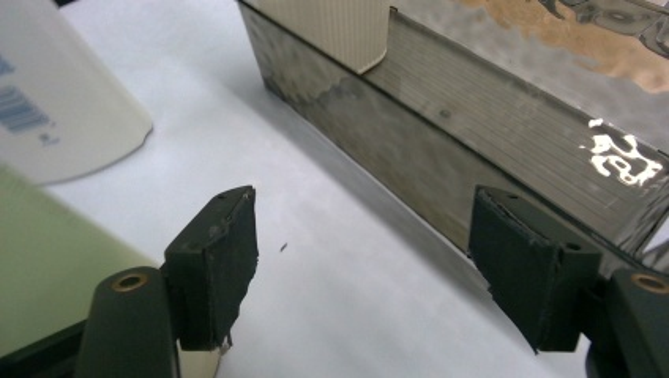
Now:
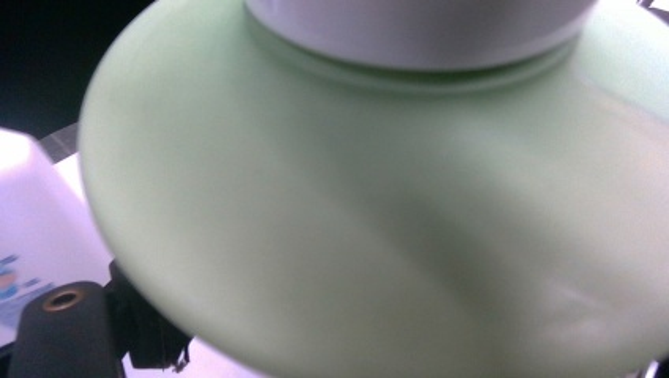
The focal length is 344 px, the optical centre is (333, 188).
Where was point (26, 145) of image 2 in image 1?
out of view
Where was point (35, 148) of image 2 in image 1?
out of view
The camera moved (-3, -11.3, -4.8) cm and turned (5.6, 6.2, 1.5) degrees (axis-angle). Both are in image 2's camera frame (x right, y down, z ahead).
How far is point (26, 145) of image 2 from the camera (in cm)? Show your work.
Match in image 1: out of view, so can't triangulate
Depth ≈ 15.3 cm
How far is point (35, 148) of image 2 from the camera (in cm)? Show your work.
Match in image 1: out of view, so can't triangulate
Depth ≈ 15.7 cm
